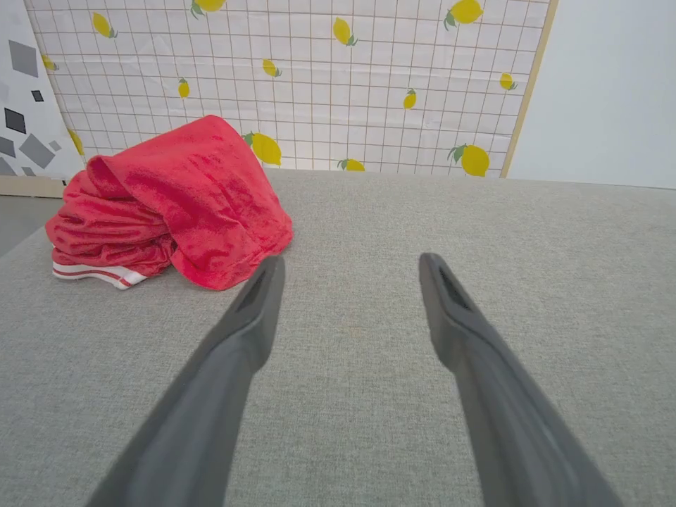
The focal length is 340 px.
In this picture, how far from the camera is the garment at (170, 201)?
239 mm
